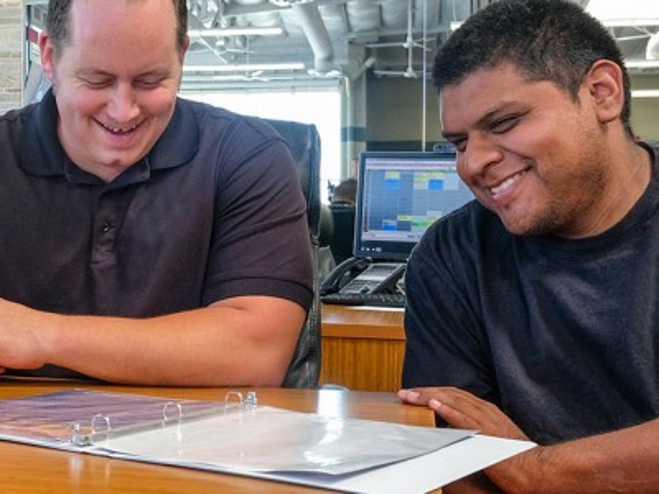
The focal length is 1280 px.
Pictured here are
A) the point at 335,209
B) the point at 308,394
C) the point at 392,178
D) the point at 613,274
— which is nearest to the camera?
the point at 308,394

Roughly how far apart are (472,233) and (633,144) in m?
0.21

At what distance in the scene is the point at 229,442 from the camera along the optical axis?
0.88m

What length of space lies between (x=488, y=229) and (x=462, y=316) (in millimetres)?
130

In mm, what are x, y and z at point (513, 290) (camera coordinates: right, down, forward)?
(206, 50, 1540)

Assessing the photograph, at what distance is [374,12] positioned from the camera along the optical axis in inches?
379

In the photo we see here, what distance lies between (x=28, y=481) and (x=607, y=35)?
1.05 metres

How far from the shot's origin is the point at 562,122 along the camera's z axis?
1.51 metres

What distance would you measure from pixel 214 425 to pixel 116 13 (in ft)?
2.09

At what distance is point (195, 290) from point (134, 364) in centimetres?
33

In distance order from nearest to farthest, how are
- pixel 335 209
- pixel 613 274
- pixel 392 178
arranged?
pixel 613 274 < pixel 392 178 < pixel 335 209

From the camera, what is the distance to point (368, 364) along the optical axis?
280 centimetres

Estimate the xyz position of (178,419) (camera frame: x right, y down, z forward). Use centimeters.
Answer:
(-12, 13, 98)

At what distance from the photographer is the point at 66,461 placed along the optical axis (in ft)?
2.66

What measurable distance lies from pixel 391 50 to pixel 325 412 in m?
8.85

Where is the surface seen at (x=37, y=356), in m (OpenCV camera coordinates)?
(-0.27, 0.10, 1.19)

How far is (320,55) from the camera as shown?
36.5 feet

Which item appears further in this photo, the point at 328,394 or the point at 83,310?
the point at 83,310

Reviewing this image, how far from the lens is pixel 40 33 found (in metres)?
1.62

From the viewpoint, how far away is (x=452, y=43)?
156cm

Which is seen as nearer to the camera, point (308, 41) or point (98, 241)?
point (98, 241)

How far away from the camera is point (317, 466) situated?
78 centimetres

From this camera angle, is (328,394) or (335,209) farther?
(335,209)
